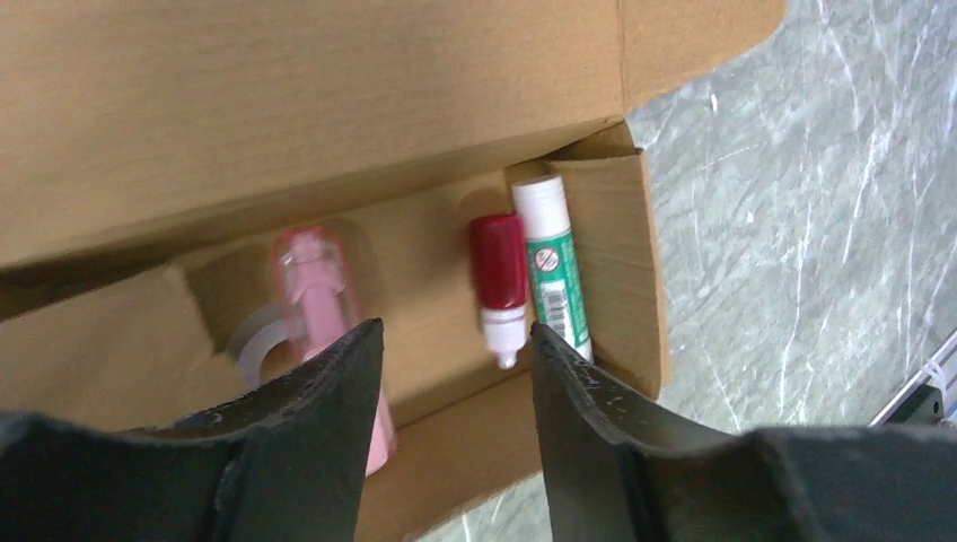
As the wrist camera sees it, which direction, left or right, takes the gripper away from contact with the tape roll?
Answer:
Right
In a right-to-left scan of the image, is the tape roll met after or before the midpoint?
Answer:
After
